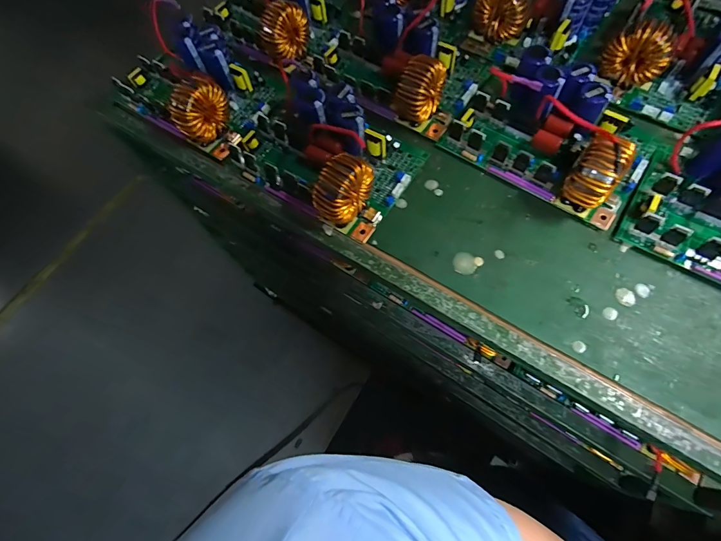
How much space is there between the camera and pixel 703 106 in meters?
0.40

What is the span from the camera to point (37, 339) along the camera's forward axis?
1.19 meters

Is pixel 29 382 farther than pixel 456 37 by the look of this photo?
Yes

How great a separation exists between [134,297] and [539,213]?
1.35 metres

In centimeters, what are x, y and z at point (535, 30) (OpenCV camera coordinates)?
(22.4, -30.7, 46.2)

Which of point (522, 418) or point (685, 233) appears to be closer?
point (685, 233)

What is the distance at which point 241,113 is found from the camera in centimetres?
46.1

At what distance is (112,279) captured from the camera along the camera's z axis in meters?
1.27

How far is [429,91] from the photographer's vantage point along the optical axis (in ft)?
1.28

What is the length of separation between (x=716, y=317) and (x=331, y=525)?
1.225ft

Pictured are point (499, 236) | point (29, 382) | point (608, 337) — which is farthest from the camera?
point (29, 382)

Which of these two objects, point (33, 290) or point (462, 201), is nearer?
point (462, 201)

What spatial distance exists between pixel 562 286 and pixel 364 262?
0.19 metres

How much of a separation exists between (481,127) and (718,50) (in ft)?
0.81

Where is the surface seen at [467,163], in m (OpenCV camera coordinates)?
(0.119, -0.120, 0.404)

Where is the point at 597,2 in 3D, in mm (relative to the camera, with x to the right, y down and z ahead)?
(276, -311, 421)

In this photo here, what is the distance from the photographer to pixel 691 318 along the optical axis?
0.33 m

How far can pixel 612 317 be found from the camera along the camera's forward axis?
1.081 ft

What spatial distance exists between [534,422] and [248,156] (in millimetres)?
511

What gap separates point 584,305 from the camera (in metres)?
0.34

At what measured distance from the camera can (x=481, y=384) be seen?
0.53 metres

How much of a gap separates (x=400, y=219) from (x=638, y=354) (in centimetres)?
24.9

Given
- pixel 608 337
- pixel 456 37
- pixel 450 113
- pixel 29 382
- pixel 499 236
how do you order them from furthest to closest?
1. pixel 29 382
2. pixel 456 37
3. pixel 450 113
4. pixel 499 236
5. pixel 608 337
